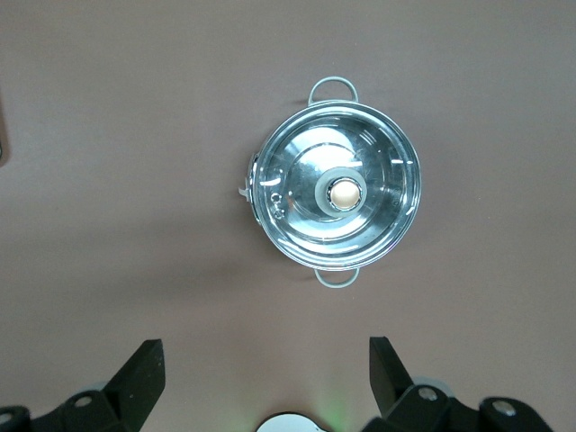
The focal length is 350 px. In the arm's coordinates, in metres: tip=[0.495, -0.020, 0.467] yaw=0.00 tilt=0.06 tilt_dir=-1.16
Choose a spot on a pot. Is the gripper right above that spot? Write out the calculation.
Pot: at (330, 189)
Where the gripper would land: (274, 218)
Offset right in the image ~ 0.072 m
Offset up in the image ~ 0.046 m
Image right, in the arm's axes = (cos(yaw), sin(yaw)) = (cos(0.00), sin(0.00)) = (1.000, 0.000)
Image up, in the arm's axes = (-sin(yaw), cos(yaw)) = (0.000, 1.000)
Move = offset right * image right + offset up * image up = 0.072 * (1.000, 0.000) + 0.046 * (0.000, 1.000) = (0.072, 0.046) m
New position = tip + move = (0.495, -0.020) + (0.072, 0.046) = (0.567, 0.026) m
Distance to move = sqrt(0.072**2 + 0.046**2) = 0.085 m
Lined up (within 0.02 m)? 0.085 >= 0.02, so no
